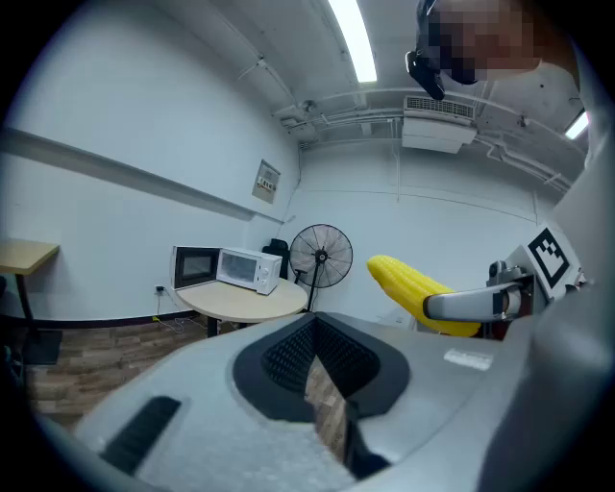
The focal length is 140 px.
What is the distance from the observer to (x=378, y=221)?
6.425 ft

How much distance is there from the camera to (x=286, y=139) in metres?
2.168

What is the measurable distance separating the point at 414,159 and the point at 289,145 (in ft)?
6.825

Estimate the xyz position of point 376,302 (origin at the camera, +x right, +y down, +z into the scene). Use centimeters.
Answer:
(91.6, 80.7, 184.0)

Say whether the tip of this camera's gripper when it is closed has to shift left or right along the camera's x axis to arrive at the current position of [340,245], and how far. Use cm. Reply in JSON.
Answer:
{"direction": "right", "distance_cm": 35.4}

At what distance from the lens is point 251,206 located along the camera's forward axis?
1862mm

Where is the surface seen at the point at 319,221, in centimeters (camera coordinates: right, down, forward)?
(15.1, -37.6, 235.1)

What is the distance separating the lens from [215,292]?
77.3 cm

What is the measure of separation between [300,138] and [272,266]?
256.8 centimetres

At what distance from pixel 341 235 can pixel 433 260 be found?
1331 mm

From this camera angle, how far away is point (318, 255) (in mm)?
1747

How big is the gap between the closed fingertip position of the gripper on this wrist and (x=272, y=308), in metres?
0.756

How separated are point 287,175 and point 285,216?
0.738 m

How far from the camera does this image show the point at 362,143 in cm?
211.9

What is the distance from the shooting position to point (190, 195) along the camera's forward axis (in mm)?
1258

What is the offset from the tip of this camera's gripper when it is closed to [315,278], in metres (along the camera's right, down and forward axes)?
(0.060, 0.374, 1.686)

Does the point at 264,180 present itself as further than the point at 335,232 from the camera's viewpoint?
Yes

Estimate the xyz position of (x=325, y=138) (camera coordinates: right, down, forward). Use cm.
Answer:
(28.2, -199.3, 237.6)

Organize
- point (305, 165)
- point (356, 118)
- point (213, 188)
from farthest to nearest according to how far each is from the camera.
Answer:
point (305, 165)
point (356, 118)
point (213, 188)

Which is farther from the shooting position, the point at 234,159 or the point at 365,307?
the point at 365,307

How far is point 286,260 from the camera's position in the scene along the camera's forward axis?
2451 millimetres

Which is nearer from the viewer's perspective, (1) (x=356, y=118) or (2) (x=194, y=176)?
(2) (x=194, y=176)

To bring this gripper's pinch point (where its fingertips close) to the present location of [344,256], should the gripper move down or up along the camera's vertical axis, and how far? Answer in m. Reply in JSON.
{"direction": "down", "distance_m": 0.086}

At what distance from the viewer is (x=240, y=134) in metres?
1.437

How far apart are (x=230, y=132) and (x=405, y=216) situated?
248.9 cm

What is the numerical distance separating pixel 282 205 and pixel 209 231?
50.64 inches

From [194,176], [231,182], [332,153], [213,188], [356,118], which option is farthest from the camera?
[332,153]
